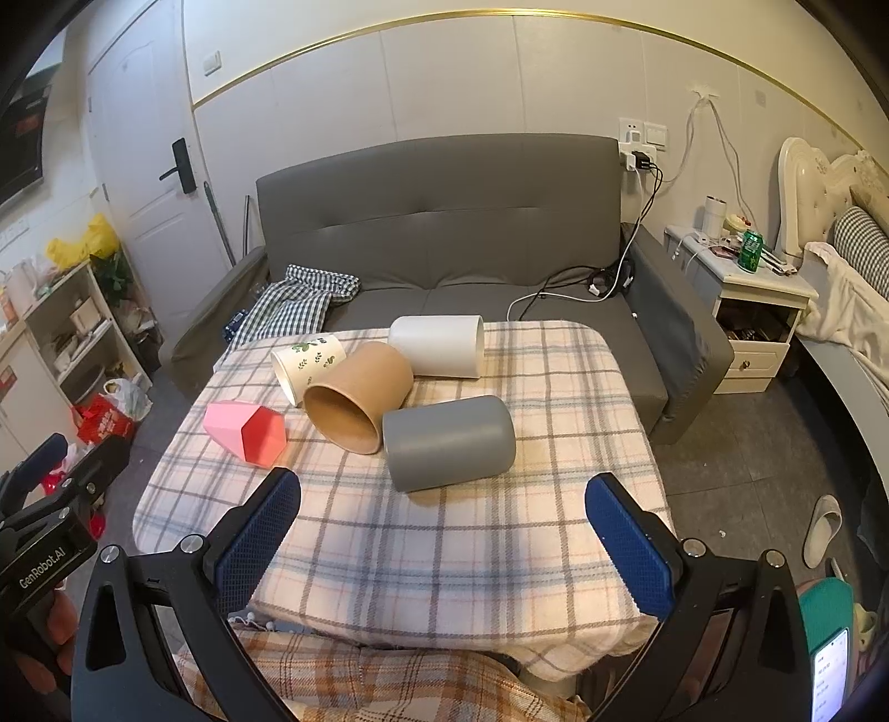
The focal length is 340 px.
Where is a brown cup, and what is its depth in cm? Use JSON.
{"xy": [355, 396], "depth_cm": 28.4}
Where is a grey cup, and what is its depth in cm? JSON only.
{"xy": [449, 441], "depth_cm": 25.8}
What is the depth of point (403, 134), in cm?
86.2
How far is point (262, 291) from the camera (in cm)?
103.9
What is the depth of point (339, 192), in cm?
90.7
